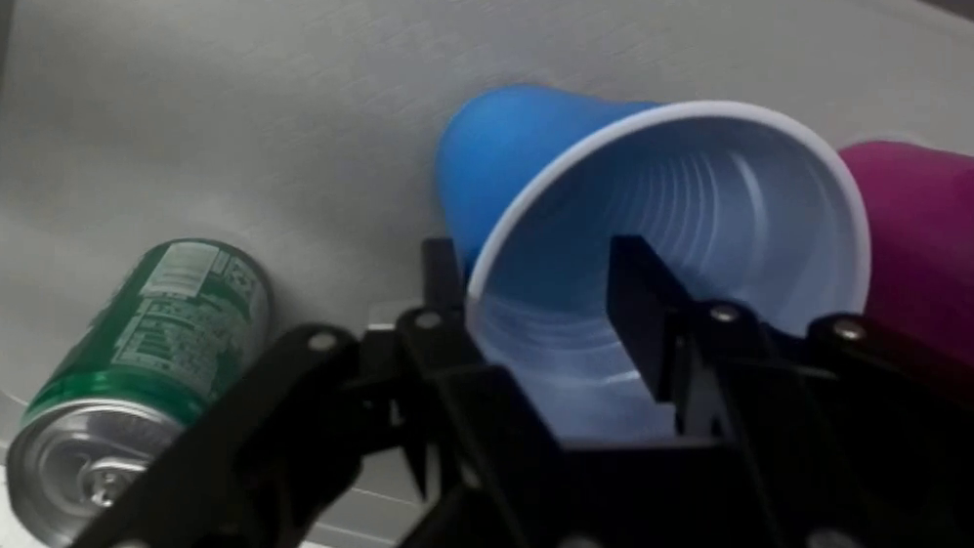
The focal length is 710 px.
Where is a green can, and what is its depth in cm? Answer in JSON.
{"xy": [170, 345], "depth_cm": 20.1}
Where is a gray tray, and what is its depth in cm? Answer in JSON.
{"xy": [218, 37], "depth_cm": 24.8}
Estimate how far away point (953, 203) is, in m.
0.205
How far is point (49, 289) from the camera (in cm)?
28.0
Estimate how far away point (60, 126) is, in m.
0.258
